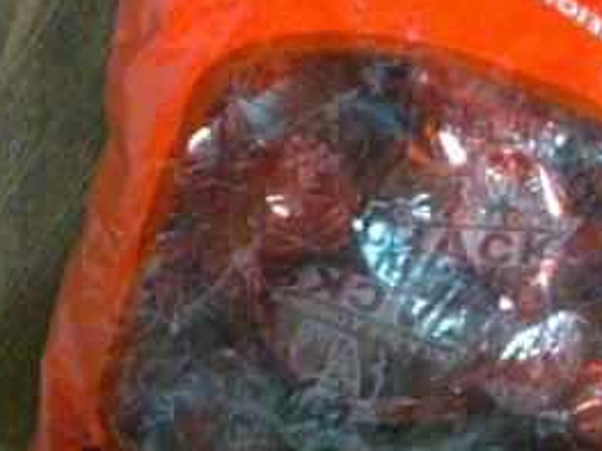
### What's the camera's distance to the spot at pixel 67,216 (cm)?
Its depth is about 12.3 cm.

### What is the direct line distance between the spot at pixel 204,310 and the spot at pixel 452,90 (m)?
roughly 0.036 m

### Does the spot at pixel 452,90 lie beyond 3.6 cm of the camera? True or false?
true

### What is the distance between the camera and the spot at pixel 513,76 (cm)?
It's about 7.6 cm away.

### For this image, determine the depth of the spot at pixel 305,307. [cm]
About 8.1 cm.

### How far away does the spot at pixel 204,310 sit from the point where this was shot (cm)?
It's about 8.4 cm away.

